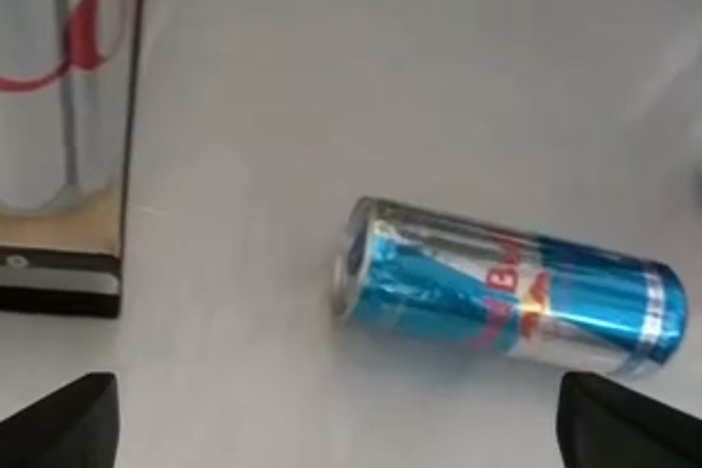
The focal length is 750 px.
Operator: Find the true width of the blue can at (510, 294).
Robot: 5 cm.
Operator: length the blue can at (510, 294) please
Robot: 14 cm.
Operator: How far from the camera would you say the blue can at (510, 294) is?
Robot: 28 cm.
